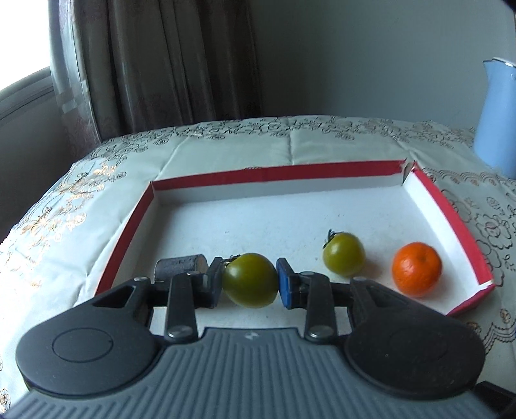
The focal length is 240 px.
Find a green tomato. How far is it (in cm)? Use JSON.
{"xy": [250, 279], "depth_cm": 12.7}
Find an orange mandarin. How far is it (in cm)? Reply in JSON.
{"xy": [416, 269], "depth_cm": 14.0}
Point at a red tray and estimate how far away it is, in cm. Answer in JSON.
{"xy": [258, 172], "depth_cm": 26.4}
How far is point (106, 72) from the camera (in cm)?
50.5
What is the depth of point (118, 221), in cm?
26.9
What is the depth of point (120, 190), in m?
0.329
